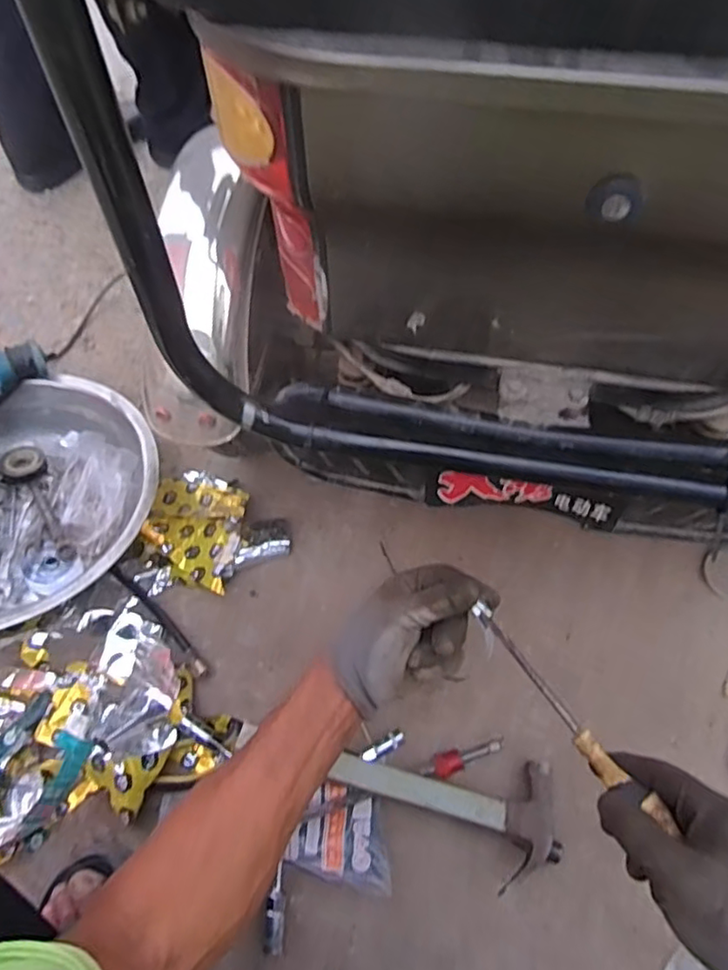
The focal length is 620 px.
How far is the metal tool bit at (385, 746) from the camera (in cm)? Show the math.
Edges: (362, 759), (403, 733)
True span parallel to the image plane ≈ 5.3 cm
Span in the image = √((403 - 362)² + (759 - 733)²) = 49 px
Distance = focal length × true span / span in the image = 620 × 5.3 / 49 = 67.1 cm
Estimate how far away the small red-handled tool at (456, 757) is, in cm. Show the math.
Edges: (419, 771), (501, 749)
True span parallel to the image plane ≈ 9.1 cm
Span in the image = √((501 - 419)² + (771 - 749)²) = 85 px
Distance = focal length × true span / span in the image = 620 × 9.1 / 85 = 66.4 cm
